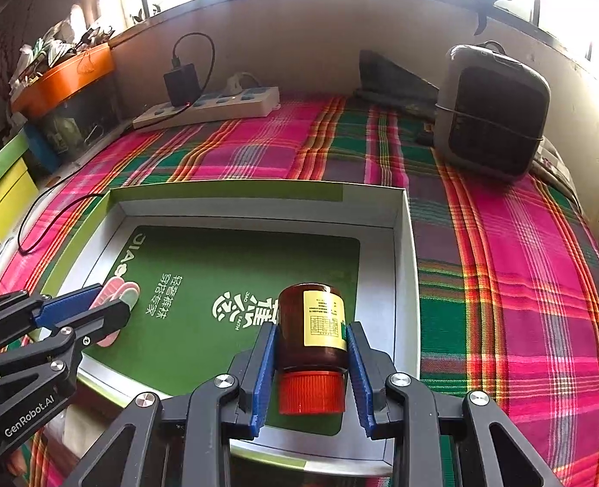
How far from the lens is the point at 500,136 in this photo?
186mm

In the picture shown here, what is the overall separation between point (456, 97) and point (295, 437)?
0.932ft

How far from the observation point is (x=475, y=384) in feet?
0.347

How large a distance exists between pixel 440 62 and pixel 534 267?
1.080ft

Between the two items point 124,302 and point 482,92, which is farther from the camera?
point 482,92

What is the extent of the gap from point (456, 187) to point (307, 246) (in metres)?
0.159

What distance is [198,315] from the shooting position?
146 mm

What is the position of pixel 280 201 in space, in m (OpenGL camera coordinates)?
(-0.012, 0.028, -0.175)

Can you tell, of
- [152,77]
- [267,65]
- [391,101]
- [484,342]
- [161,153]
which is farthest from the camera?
[152,77]

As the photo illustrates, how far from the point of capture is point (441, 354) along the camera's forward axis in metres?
0.121

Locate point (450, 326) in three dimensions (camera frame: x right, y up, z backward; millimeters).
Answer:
(88, -47, -131)

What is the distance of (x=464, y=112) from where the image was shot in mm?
191

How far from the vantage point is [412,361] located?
0.092 metres

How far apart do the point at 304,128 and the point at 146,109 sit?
42.5cm

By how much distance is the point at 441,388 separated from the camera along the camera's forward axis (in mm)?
109

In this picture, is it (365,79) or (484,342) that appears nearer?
(484,342)

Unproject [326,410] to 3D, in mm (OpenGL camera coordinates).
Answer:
(10, -61, -84)

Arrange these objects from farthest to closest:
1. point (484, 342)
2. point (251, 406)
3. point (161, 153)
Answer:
point (161, 153) > point (484, 342) > point (251, 406)

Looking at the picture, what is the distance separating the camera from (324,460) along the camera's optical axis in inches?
3.54

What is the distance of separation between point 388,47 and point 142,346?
46.2 cm

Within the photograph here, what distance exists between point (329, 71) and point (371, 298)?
1.252 feet

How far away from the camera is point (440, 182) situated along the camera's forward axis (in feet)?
0.727

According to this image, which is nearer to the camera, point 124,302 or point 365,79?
point 124,302
